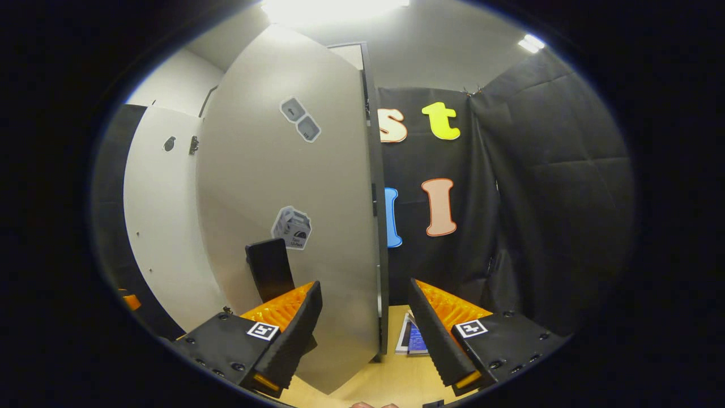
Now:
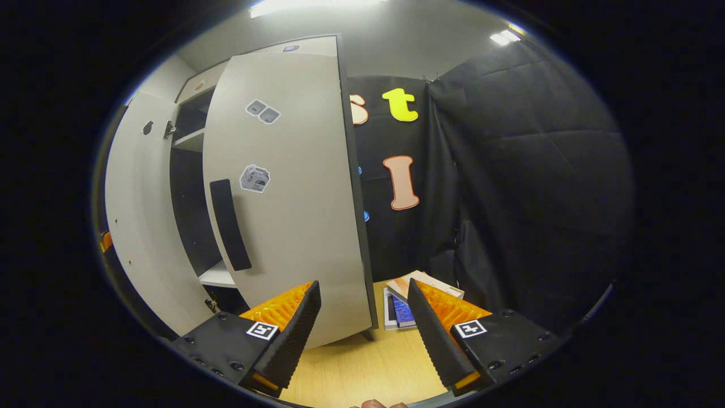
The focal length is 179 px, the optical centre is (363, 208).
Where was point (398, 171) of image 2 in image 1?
[437, 196]
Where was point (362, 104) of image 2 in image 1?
[401, 120]
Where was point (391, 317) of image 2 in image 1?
[403, 343]
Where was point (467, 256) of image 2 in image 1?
[496, 287]
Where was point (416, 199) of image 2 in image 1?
[453, 226]
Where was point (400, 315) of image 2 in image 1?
[413, 343]
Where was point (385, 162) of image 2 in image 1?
[423, 185]
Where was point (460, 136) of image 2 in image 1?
[503, 157]
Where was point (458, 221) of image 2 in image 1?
[494, 250]
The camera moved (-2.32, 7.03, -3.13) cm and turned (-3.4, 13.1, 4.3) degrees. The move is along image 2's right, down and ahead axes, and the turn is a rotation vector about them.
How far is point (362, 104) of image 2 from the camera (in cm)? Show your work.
Same point in image 1: (401, 120)
Lens distortion: too large to triangulate
Depth by eye ~ 79.1 cm
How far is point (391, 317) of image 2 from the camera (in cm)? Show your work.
Same point in image 1: (403, 343)
Lens distortion: too large to triangulate
Depth by eye ~ 50.9 cm
